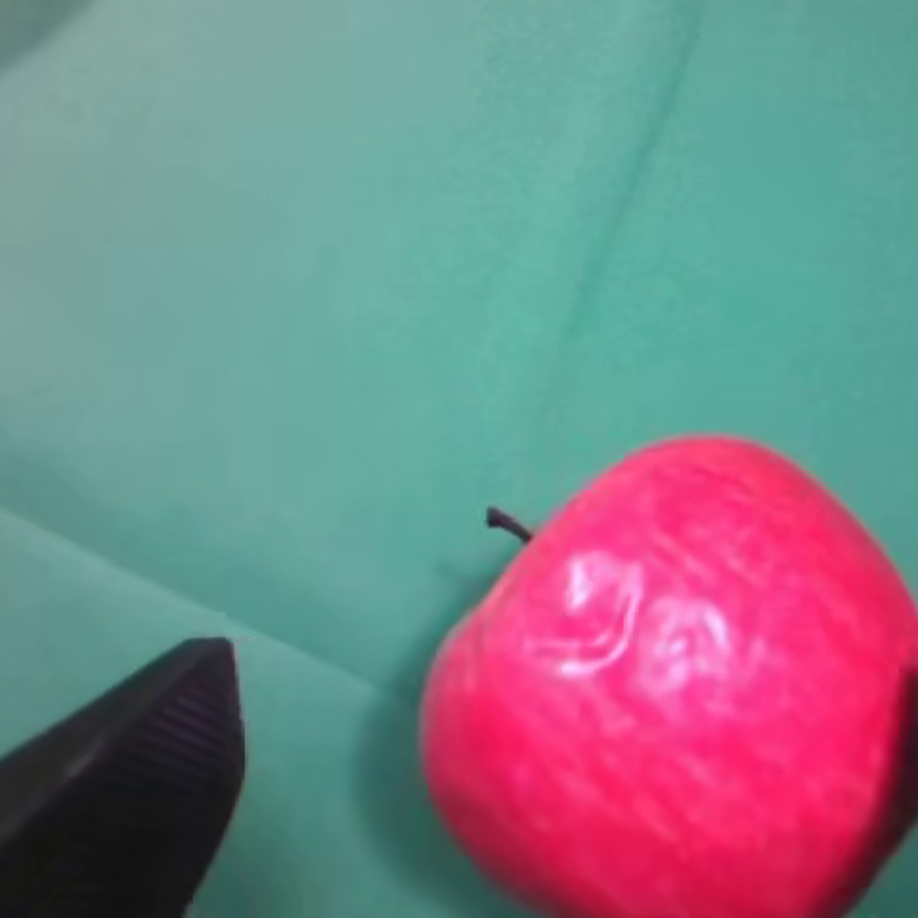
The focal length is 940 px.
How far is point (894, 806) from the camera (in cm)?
12.3
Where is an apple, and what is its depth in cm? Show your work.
Position in the image: (679, 670)
Opposite edges: (514, 561), (878, 871)
Size in the image = sqrt((878 - 514)^2 + (871 - 561)^2) = 478 px
Real size ≈ 6.3 cm
Depth = focal length * real size / size in the image = 940 * 6.3 / 478 = 12.4 cm
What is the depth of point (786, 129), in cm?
20.5
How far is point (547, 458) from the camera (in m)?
0.196
